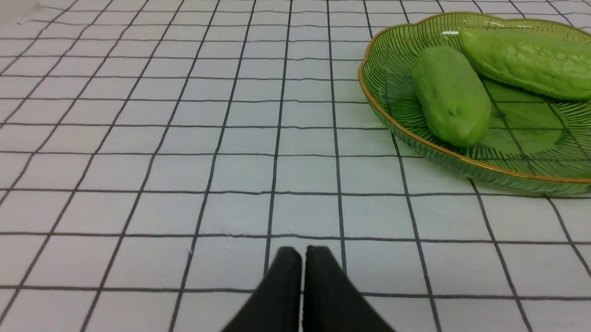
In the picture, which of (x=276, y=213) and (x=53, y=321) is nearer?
(x=53, y=321)

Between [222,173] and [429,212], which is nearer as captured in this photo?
[429,212]

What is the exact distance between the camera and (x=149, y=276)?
25.4cm

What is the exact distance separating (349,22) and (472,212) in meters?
0.308

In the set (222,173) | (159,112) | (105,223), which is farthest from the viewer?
(159,112)

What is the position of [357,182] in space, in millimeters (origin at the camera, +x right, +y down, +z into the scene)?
(46, 12, 314)

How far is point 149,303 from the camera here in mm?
241

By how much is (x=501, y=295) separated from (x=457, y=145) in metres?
0.114

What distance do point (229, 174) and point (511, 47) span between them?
0.885 feet

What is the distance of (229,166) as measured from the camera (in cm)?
32.7

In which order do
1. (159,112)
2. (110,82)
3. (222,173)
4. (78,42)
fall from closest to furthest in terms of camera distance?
1. (222,173)
2. (159,112)
3. (110,82)
4. (78,42)

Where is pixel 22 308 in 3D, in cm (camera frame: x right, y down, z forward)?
(-15.3, 8.0, 23.9)

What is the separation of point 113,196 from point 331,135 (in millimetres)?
173

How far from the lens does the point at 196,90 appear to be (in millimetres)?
406

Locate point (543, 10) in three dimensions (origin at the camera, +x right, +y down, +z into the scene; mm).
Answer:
(318, -200, 554)

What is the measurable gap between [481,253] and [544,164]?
108 millimetres

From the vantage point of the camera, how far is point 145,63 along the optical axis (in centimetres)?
44.3

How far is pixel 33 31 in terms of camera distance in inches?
19.65

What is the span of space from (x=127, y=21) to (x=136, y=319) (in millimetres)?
401

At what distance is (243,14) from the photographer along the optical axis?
53.6cm

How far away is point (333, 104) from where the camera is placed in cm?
39.0

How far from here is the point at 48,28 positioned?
0.506 meters
